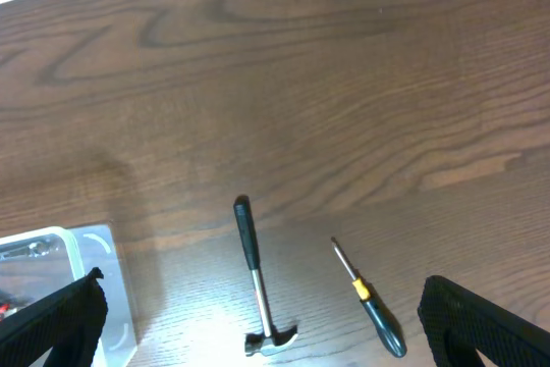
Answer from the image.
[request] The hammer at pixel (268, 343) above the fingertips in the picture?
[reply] No.
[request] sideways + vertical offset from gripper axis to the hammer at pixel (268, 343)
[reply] Right: 0.9 centimeters, then down: 26.4 centimeters.
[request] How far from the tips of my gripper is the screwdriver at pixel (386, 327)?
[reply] Approx. 34.2 centimeters.
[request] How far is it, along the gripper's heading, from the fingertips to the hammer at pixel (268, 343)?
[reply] Approx. 20.4 centimeters.
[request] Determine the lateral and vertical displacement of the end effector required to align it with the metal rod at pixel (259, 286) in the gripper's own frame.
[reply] Left: 0.2 centimeters, then down: 20.7 centimeters.
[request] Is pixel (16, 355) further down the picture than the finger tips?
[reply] Yes.
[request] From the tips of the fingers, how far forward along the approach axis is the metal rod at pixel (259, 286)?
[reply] Approx. 23.6 centimeters.
